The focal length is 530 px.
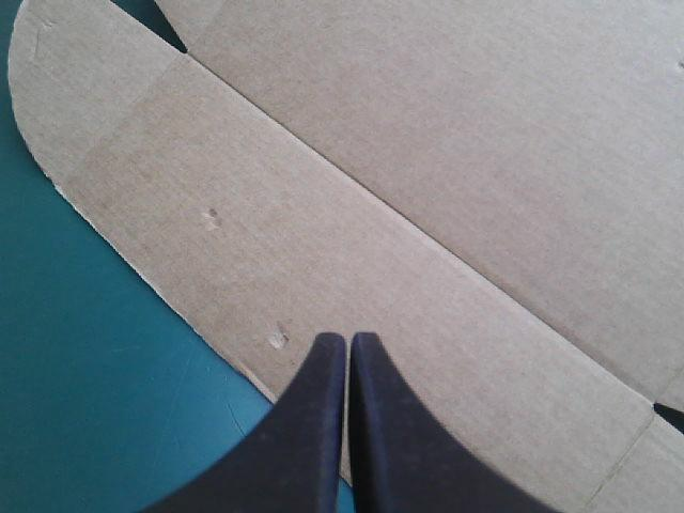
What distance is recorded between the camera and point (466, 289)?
0.258 meters

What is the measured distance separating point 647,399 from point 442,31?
0.232 m

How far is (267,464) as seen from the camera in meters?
0.069

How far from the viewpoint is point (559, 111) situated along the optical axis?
0.993ft

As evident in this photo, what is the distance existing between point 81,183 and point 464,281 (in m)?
0.209

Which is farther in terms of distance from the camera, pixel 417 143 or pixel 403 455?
pixel 417 143

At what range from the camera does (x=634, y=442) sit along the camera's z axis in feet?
0.747

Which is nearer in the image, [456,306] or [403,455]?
[403,455]

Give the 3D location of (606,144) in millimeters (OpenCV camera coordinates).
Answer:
(147, -48, 296)

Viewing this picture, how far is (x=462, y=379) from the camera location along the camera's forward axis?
0.242 metres

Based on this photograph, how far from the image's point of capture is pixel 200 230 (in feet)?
0.878

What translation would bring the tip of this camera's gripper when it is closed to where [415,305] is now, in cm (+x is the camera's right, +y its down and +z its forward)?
(3.5, 0.3, 13.3)

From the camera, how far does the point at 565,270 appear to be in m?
0.261

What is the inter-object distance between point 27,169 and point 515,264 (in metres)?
0.268

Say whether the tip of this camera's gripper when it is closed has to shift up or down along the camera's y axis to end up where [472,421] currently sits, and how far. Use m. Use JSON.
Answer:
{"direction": "down", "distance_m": 0.052}

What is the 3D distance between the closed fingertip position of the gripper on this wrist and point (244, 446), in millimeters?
50

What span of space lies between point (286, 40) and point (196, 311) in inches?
6.88

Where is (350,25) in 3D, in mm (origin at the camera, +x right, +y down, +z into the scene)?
(6, -130, 333)

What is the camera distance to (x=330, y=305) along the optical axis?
25.3 centimetres

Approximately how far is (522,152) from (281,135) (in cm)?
13.3

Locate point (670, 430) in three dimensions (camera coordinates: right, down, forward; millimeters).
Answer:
(142, 86, 230)

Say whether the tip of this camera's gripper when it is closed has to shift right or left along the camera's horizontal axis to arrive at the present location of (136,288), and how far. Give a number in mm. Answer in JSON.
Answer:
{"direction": "left", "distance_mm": 105}

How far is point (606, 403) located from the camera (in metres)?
0.234
